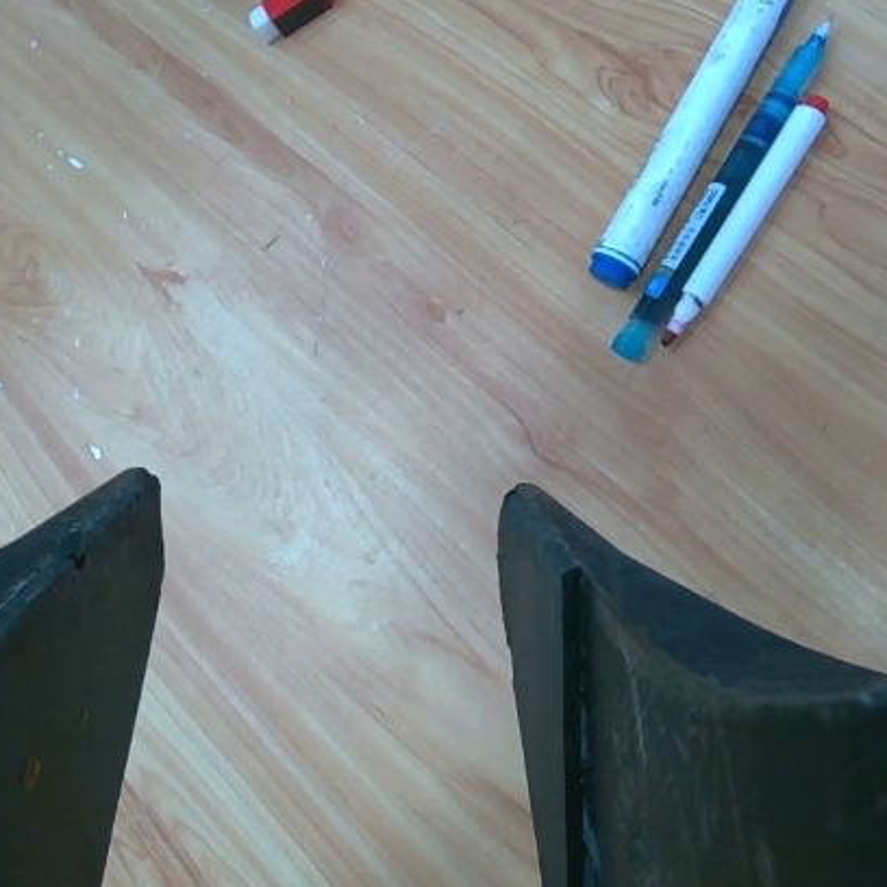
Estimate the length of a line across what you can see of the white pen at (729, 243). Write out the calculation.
Real size ≈ 8.8 cm
Endpoints: (666, 345), (821, 98)
Size in pixels = √((821 − 666)² + (345 − 98)²) = 292 px
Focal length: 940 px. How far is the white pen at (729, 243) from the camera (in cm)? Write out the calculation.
Depth = focal length × real size / size in pixels = 940 × 8.8 / 292 = 28.3 cm
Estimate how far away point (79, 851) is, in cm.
10.6
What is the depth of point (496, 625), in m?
0.287
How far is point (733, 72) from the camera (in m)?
0.285
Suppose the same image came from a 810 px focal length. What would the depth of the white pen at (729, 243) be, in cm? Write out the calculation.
Depth = focal length × real size / size in pixels = 810 × 8.8 / 292 = 24.4 cm
